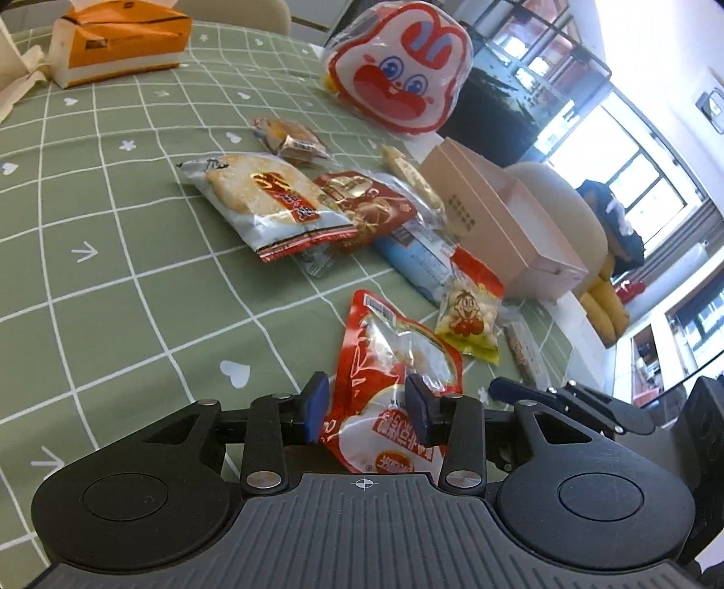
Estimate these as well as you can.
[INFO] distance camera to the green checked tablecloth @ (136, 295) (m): 0.14
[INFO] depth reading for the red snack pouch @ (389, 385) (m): 0.15
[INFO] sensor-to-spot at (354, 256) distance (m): 0.25
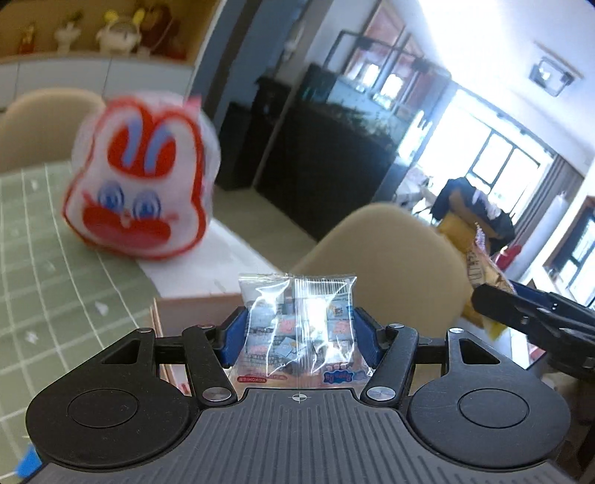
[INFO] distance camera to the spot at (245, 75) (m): 2.35
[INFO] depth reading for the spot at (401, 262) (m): 0.63
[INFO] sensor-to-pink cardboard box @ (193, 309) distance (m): 0.26
